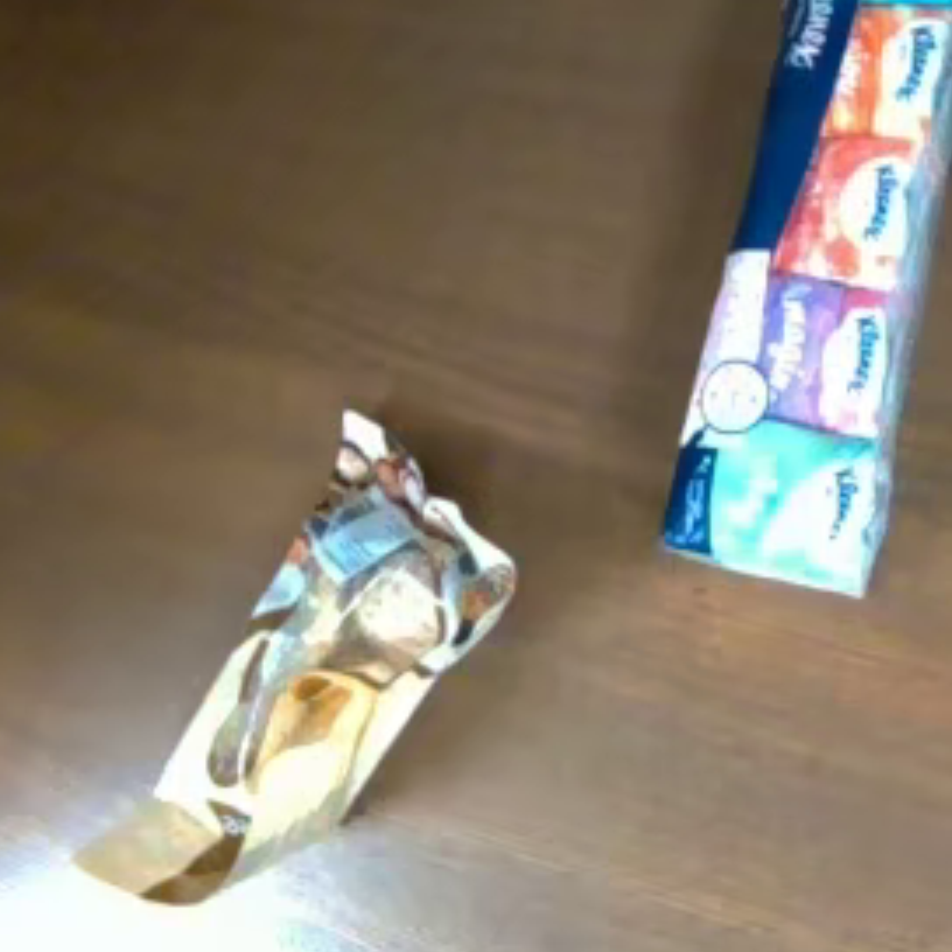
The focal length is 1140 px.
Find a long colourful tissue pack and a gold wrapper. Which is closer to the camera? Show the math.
Long colourful tissue pack: at (775, 512), depth ≈ 39.7 cm
Gold wrapper: at (393, 582), depth ≈ 43.7 cm
Compare the depths: 39.7 < 43.7
Answer: long colourful tissue pack
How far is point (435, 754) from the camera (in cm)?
47.4
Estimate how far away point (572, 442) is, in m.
0.48
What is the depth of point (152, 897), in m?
0.43
